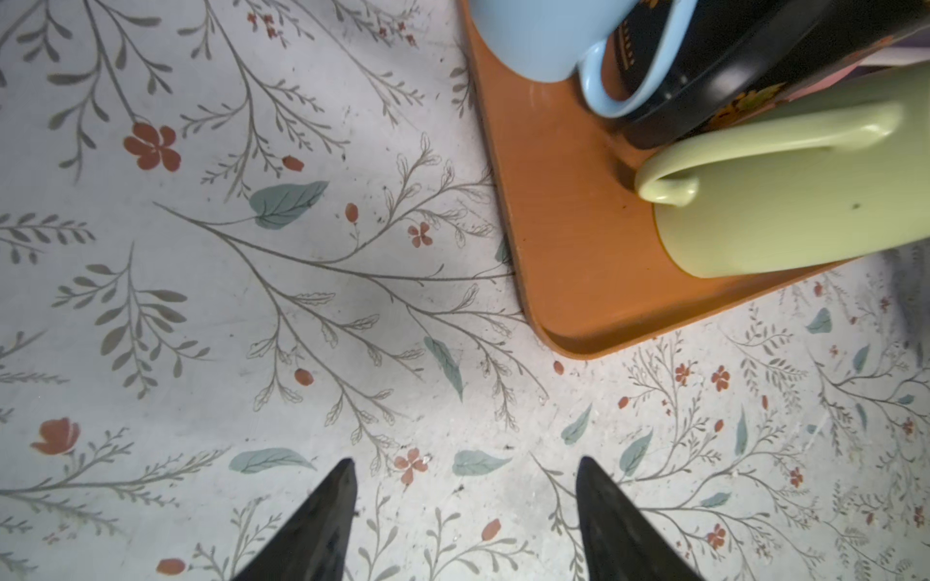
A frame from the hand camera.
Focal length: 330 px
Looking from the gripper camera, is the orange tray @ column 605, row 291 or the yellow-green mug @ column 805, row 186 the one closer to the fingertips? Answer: the orange tray
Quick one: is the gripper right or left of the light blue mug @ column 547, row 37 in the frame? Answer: left
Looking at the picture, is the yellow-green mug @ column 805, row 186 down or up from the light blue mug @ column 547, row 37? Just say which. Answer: down
